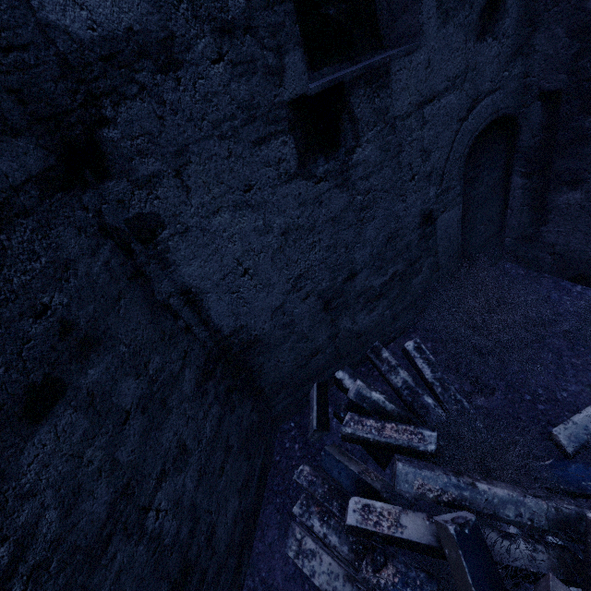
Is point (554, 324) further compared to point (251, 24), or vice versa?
point (554, 324)

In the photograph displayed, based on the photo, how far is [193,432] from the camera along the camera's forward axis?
6.86 ft

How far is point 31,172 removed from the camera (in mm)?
1351

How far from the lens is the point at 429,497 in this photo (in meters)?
2.04

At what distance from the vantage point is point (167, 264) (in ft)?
6.58

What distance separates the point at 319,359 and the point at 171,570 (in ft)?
6.41

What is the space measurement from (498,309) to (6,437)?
12.4 ft

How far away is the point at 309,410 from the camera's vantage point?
3152mm

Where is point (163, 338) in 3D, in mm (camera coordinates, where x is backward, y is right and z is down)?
(-1963, -874, 285)

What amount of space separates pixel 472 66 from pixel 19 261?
138 inches

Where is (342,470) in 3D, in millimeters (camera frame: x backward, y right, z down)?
(-2494, 394, 1477)

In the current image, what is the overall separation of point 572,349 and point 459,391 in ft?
3.90

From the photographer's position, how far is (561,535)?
6.02ft

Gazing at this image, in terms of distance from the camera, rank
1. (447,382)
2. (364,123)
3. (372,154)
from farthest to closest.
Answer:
(447,382) > (372,154) > (364,123)

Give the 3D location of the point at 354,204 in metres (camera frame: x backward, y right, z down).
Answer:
(-2.54, 0.51, -0.78)

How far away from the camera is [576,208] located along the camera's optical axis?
3.10 m

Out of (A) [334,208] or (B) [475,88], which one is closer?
(A) [334,208]

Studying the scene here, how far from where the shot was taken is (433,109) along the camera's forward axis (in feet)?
8.32

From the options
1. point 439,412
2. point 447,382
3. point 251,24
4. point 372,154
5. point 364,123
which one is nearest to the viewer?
point 251,24

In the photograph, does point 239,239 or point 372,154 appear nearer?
point 239,239

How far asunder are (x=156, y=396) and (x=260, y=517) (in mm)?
1698

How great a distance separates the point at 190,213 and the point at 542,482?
3.10 m

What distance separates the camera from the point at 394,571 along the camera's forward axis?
1.89m
